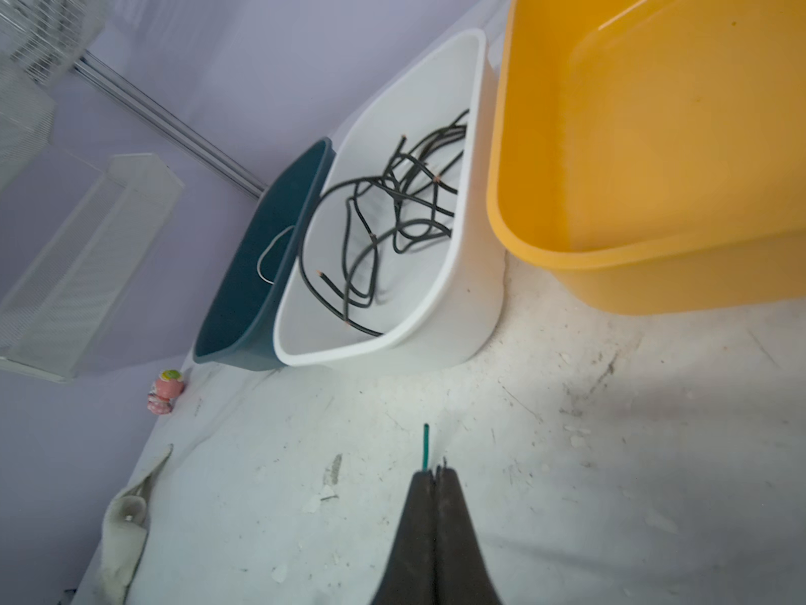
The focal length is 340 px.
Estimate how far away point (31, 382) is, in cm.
49.8
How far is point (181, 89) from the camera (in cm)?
64.5
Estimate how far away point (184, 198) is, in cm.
70.2
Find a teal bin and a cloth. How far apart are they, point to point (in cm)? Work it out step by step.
Teal bin: at (237, 322), depth ~ 39.3 cm
Cloth: at (123, 524), depth ~ 38.7 cm
Gap across the image ~ 25.0 cm
Depth gap = 39.3 - 38.7 = 0.6 cm
Total distance = sqrt(gap across the image**2 + depth gap**2) = sqrt(25.0**2 + 0.6**2) = 25.0 cm
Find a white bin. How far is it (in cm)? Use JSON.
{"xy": [435, 309], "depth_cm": 14.9}
